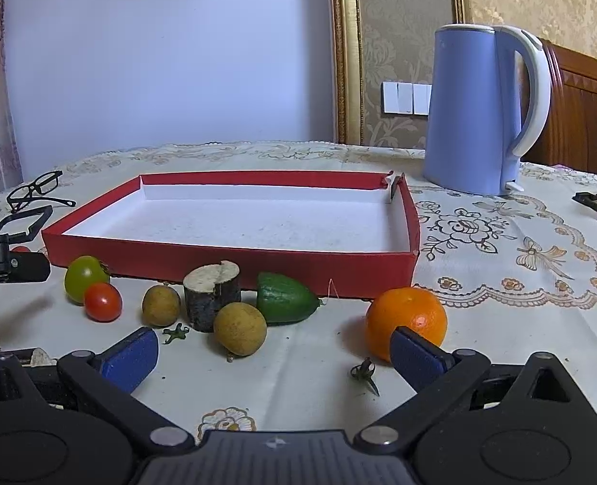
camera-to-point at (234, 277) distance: 20.2 centimetres
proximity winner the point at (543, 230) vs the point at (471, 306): The point at (471, 306)
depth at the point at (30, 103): 99.1 centimetres
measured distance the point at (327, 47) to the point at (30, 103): 108.6 centimetres
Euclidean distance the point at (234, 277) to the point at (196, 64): 99.1 centimetres
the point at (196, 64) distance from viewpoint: 96.9 centimetres
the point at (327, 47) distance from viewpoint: 95.3 centimetres
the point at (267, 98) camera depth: 101.8 centimetres
